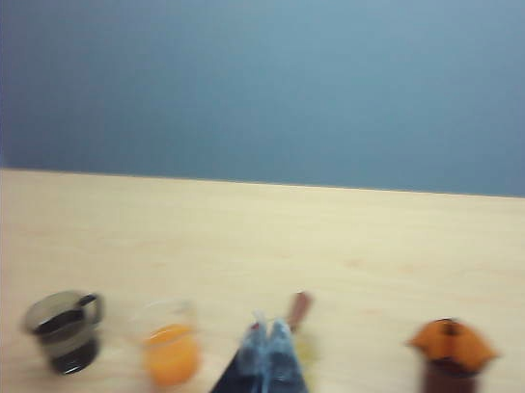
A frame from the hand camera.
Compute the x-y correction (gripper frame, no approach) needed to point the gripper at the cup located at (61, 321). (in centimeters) 24.7 centimeters left; 28.9 centimeters down
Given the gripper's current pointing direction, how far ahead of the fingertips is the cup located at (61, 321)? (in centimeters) roughly 22.7 centimeters
